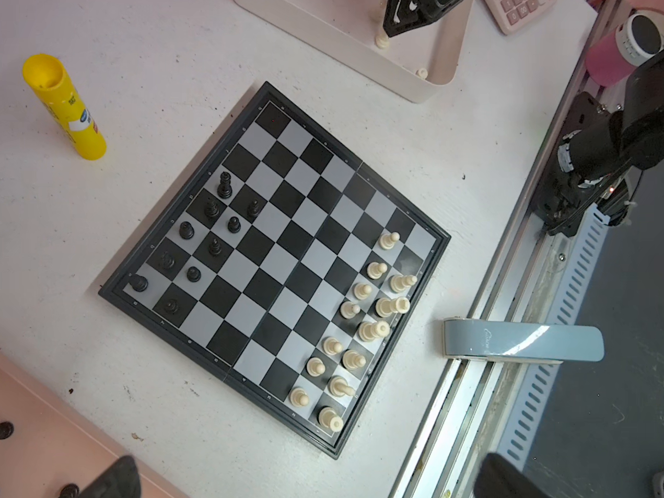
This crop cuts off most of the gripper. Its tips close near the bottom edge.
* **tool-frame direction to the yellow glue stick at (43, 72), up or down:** up
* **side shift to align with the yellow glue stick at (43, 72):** 17.4 cm left
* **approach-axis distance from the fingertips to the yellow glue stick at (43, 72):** 21.1 cm
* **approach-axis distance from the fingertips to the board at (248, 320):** 20.8 cm
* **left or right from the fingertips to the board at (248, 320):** left
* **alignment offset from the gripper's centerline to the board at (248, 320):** 4.8 cm left; 8.5 cm down
